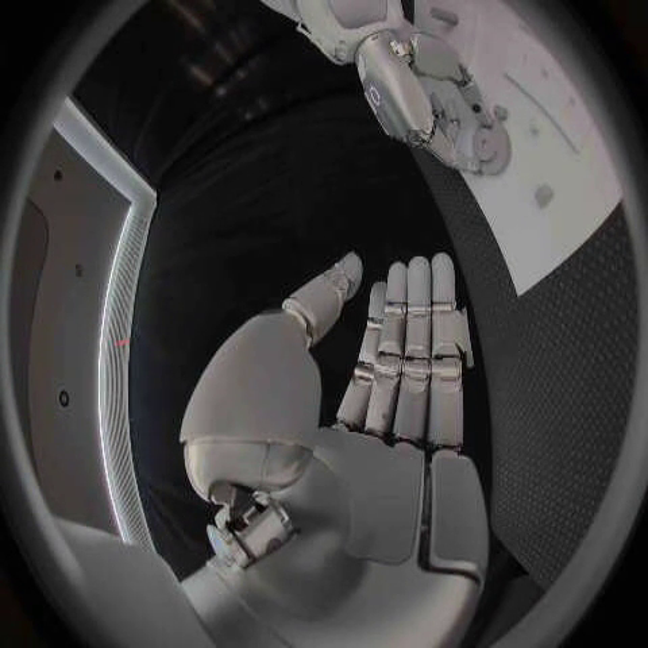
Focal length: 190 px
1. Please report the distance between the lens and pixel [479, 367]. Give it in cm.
25.8cm
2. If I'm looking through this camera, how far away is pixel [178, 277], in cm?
84.2cm
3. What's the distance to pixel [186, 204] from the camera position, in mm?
966mm
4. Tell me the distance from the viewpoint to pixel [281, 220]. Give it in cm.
76.7cm
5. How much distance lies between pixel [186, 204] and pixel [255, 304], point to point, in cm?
95.6cm
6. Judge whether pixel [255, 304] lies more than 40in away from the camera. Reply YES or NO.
NO
